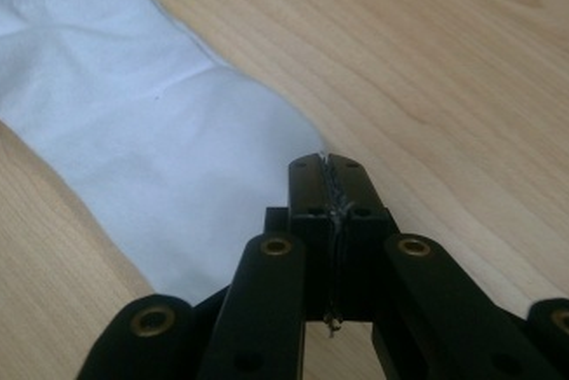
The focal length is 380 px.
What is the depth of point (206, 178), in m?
0.16
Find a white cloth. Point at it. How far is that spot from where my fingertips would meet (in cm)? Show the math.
Where the fingertips would meet: at (314, 192), depth ≈ 11.2 cm
White cloth: at (166, 136), depth ≈ 16.6 cm
Ahead = object depth - fingertip depth = 16.6 - 11.2 = 5.4 cm
Right of the fingertips ≈ -6.1 cm
Down from the fingertips ≈ -2.1 cm
Total distance = √(ahead² + right² + down²) = √(5.4² + (-6.1)² + (-2.1)²) = 8.4 cm
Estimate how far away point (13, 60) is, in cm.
17.0
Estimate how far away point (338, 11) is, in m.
0.19
